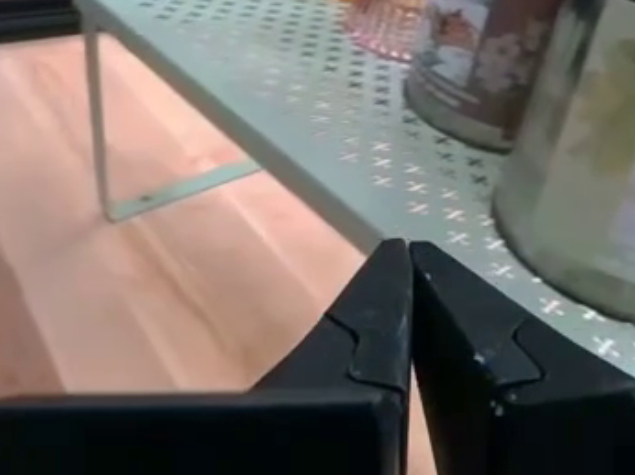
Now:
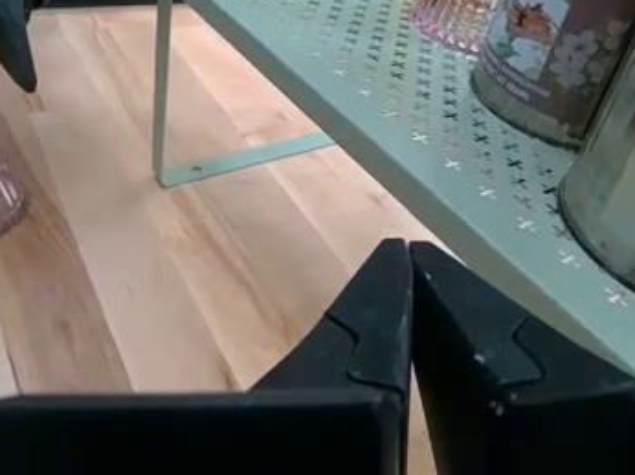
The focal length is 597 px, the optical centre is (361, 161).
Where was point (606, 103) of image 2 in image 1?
[529, 107]
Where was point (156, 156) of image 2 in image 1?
[102, 190]
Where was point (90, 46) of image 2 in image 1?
[31, 81]
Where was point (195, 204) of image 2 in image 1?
[146, 236]
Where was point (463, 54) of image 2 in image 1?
[396, 63]
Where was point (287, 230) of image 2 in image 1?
[242, 253]
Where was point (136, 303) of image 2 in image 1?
[87, 346]
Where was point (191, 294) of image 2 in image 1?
[145, 331]
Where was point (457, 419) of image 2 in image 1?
on the gripper
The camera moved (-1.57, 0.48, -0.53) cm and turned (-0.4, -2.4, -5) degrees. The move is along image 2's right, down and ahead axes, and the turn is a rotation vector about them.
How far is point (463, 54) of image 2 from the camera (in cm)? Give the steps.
In image 1: (396, 63)
Lens distortion: small
With the camera's turn undone = (396, 63) rotated by (0.4, 2.4, 5) degrees = (430, 63)
Disparity in x = 430 - 463 = -33 px
Pixels from centre = 430 - 361 = 69 px
Depth = (focal length · move right - pixels from centre · move ahead) / disparity = (597 · (-1.57) - 69 · (-0.53)) / (-33) = (-937.29 - (-36.57)) / (-33) = -900.72 / (-33) = 27.3 cm
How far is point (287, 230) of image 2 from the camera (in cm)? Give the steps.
In image 1: (242, 253)
Lens distortion: small
With the camera's turn undone = (242, 253) rotated by (0.4, 2.4, 5) degrees = (261, 239)
Disparity in x = 261 - 287 = -26 px
Pixels from centre = 261 - 361 = -100 px
Depth = (focal length · move right - pixels from centre · move ahead) / disparity = (597 · (-1.57) - (-100) · (-0.53)) / (-26) = (-937.29 - 53) / (-26) = -990.29 / (-26) = 38.1 cm
